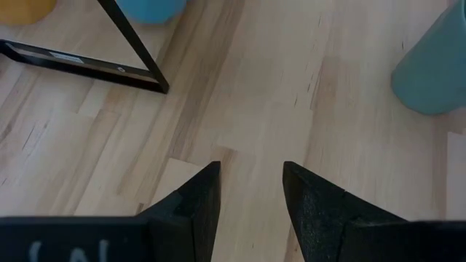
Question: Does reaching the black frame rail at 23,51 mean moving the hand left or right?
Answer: Left.

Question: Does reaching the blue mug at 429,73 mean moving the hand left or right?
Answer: Right.

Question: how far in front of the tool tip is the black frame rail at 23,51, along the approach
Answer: 17.8 centimetres.

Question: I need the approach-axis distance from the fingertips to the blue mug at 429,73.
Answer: 12.0 centimetres.

